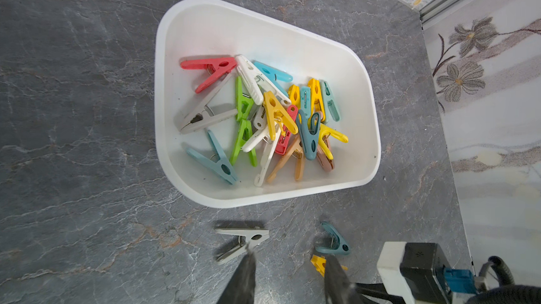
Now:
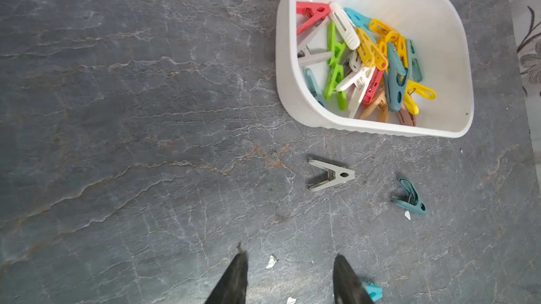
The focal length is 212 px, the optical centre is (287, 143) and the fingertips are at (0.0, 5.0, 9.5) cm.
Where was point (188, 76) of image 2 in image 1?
[45, 164]
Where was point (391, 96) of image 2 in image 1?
[306, 145]
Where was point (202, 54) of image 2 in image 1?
[66, 133]
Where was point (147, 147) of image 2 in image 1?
out of view
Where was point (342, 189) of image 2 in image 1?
[258, 249]
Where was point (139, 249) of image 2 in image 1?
out of view
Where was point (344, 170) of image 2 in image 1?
[256, 232]
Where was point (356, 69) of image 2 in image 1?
[261, 127]
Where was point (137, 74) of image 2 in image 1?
out of view
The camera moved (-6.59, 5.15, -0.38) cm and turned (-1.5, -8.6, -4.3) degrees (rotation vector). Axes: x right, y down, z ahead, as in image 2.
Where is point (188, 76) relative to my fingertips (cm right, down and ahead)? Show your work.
In image 1: (45, 164)
Lens distortion: small
Corrected for the turn = (45, 164) rotated by (1.5, 8.6, 4.3) degrees = (108, 141)
Parallax in x = 108 - 188 = -80 px
Pixels from centre = 108 - 287 = -179 px
Depth = (focal length * move right - pixels from centre * move ahead) / parallax = (212 * (-6.59) - (-179) * (-0.38)) / (-80) = (-1397.08 - 68.02) / (-80) = -1465.1 / (-80) = 18.3 cm
Right of the camera ≈ -8.7 cm
Down from the camera ≈ -5.5 cm
Offset = (right, down, depth) - fingertips = (-8.7, -5.5, 18.3) - (0.0, 5.0, 9.5) = (-8.7, -10.5, 8.8) cm
If I closed now, would that point be between the fingertips? no
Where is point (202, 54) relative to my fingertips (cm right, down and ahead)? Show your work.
In image 1: (66, 133)
Lens distortion: small
Corrected for the turn = (66, 133) rotated by (1.5, 8.6, 4.3) degrees = (125, 116)
Parallax in x = 125 - 202 = -77 px
Pixels from centre = 125 - 287 = -162 px
Depth = (focal length * move right - pixels from centre * move ahead) / parallax = (212 * (-6.59) - (-162) * (-0.38)) / (-77) = (-1397.08 - 61.56) / (-77) = -1458.64 / (-77) = 18.9 cm
Right of the camera ≈ -7.7 cm
Down from the camera ≈ -7.5 cm
Offset = (right, down, depth) - fingertips = (-7.7, -7.5, 18.9) - (0.0, 5.0, 9.5) = (-7.7, -12.5, 9.4) cm
If I closed now, would that point be between the fingertips? no
